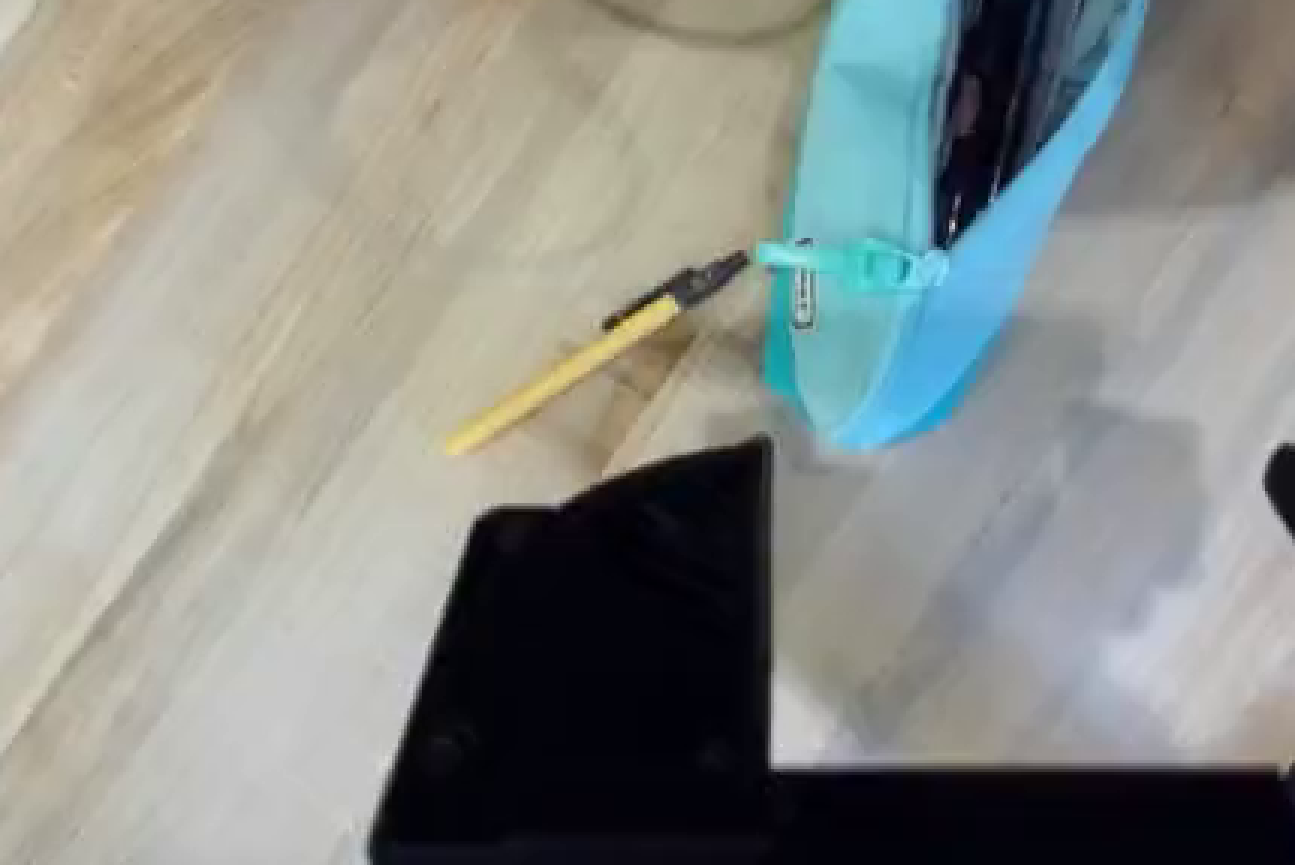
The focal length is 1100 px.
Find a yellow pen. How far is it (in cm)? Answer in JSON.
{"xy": [694, 284], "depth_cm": 43.9}
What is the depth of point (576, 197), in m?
0.45
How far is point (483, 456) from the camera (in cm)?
45.1
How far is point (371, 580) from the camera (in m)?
0.45
